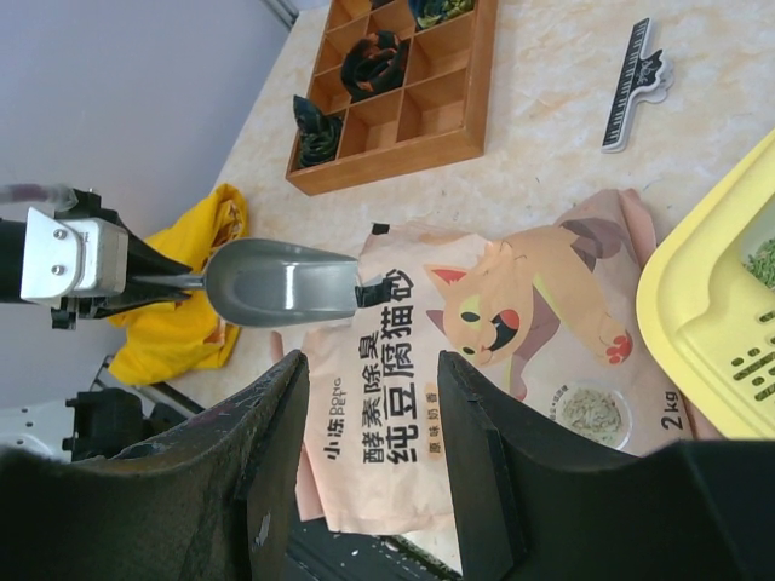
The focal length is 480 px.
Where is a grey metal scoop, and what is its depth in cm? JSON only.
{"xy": [259, 283], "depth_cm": 44.1}
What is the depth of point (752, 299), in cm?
26.4
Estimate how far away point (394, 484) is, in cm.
34.5
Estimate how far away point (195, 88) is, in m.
0.835
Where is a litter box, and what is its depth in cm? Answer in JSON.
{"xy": [706, 315], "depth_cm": 26.3}
